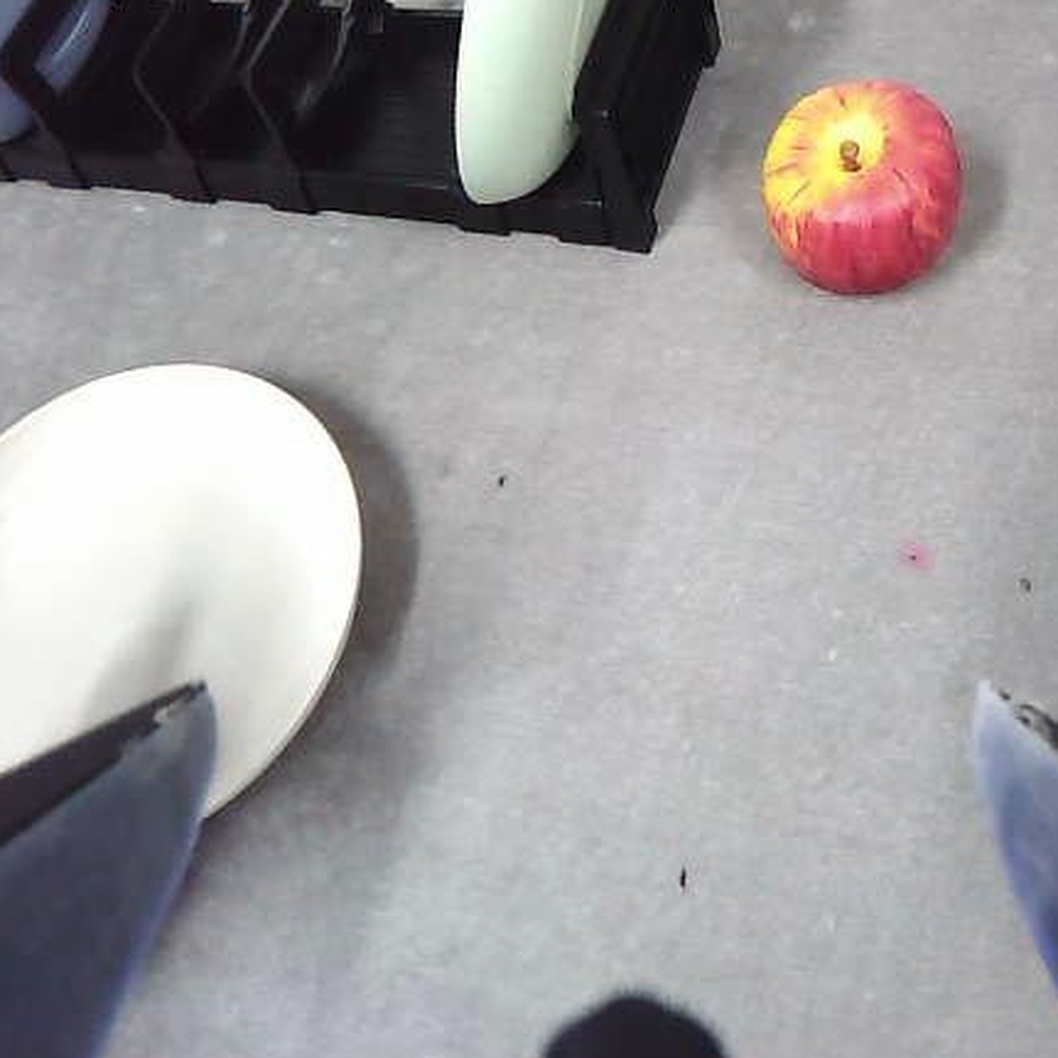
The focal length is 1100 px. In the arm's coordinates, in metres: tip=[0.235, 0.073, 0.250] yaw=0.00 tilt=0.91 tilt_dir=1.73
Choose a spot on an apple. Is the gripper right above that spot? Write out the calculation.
Apple: at (860, 158)
Going straight down, the gripper lands at: (772, 971)
Gap right in the picture ~ 0.052 m
Gap up in the picture ~ 0.253 m
Picture right, in the arm's axes = (cos(yaw), sin(yaw)) = (cos(0.00), sin(0.00)) = (1.000, 0.000)
Picture up, in the arm's axes = (-sin(yaw), cos(yaw)) = (0.000, 1.000)
Move = gap right * picture right + gap up * picture up = 0.052 * (1.000, 0.000) + 0.253 * (0.000, 1.000) = (0.052, 0.253) m
New position = tip + move = (0.235, 0.073) + (0.052, 0.253) = (0.287, 0.326) m
Distance to move = sqrt(0.052**2 + 0.253**2) = 0.258 m
Lined up (within 0.02 m)? 0.258 >= 0.02, so no
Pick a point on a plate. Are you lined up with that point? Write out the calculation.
Plate: at (150, 538)
Going straight down, the gripper lands at: (772, 971)
Gap right in the picture ~ -0.242 m
Gap up in the picture ~ 0.167 m
Picture right, in the arm's axes = (cos(yaw), sin(yaw)) = (cos(0.00), sin(0.00)) = (1.000, 0.000)
Picture up, in the arm's axes = (-sin(yaw), cos(yaw)) = (0.000, 1.000)
Move = gap right * picture right + gap up * picture up = -0.242 * (1.000, 0.000) + 0.167 * (0.000, 1.000) = (-0.242, 0.167) m
New position = tip + move = (0.235, 0.073) + (-0.242, 0.167) = (-0.007, 0.240) m
Distance to move = sqrt((-0.242)**2 + 0.167**2) = 0.294 m
Lined up (within 0.02 m)? 0.294 >= 0.02, so no
